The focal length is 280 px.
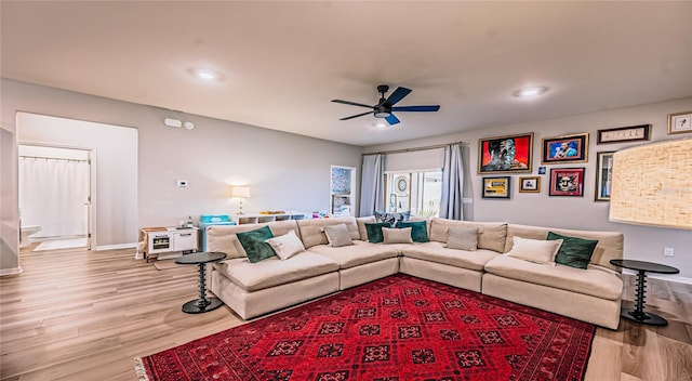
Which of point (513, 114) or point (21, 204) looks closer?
point (513, 114)

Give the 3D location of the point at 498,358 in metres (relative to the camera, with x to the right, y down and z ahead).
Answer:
(1.19, 1.31, 2.20)

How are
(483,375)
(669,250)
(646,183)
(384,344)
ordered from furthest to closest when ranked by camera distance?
(669,250) → (384,344) → (483,375) → (646,183)

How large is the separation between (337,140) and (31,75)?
5.36 m

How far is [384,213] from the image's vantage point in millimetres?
5840

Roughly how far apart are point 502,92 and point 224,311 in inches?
170

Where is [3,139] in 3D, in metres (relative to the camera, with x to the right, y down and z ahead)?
(-4.58, -0.69, 3.78)

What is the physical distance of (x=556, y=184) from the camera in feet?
16.3

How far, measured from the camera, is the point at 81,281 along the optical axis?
3744mm

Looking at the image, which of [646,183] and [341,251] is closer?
[646,183]

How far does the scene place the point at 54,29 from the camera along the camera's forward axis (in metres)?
2.49

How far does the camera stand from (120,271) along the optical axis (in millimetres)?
4266

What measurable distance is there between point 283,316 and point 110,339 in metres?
1.44

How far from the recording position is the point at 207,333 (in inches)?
98.8

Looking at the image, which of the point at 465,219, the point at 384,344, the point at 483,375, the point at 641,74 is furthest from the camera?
the point at 465,219

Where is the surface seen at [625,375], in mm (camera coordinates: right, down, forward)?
(2015, 1329, 2037)

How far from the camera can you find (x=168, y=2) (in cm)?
209

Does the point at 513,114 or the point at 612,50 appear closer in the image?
the point at 612,50

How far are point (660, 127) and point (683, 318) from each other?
8.88ft

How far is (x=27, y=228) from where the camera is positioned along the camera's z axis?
19.5ft

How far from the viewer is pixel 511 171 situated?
18.0ft

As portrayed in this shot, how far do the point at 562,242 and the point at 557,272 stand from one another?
55 centimetres

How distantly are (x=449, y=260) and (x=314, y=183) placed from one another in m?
4.19
